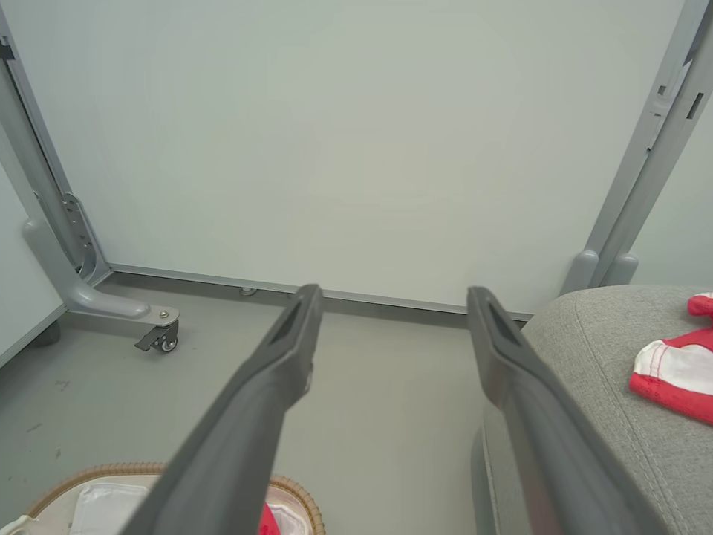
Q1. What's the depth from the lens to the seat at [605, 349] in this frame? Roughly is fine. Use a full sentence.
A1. Measured from the camera, the seat at [605, 349] is 29 cm away.

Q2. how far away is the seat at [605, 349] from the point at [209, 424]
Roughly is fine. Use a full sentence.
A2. The vector from the point at [209, 424] to the seat at [605, 349] has a length of 33 cm.

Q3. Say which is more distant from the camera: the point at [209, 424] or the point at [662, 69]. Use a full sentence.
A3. Of the pair the point at [209, 424] and the point at [662, 69], the one farther out is the point at [662, 69].

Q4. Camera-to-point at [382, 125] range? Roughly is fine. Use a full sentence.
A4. The depth at the point at [382, 125] is 54 cm.

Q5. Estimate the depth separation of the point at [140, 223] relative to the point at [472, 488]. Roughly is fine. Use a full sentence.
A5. The distance from the camera to the point at [140, 223] minus the distance to the point at [472, 488] comes out to 22 cm.

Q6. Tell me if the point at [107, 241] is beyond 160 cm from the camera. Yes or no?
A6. no

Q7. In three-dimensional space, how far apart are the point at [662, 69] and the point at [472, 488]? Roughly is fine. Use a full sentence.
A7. In the real scene, the point at [662, 69] and the point at [472, 488] are separated by 62 cm, point to point.

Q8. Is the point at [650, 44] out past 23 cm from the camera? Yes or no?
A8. yes

